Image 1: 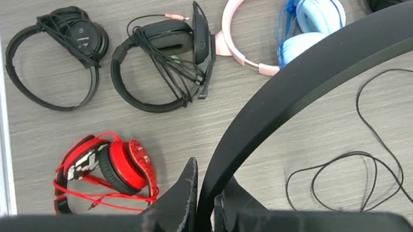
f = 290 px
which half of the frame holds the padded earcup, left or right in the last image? Right
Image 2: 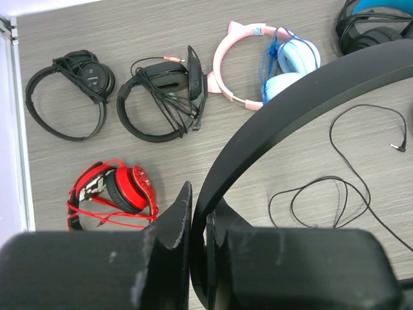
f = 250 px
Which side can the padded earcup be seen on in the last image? Right
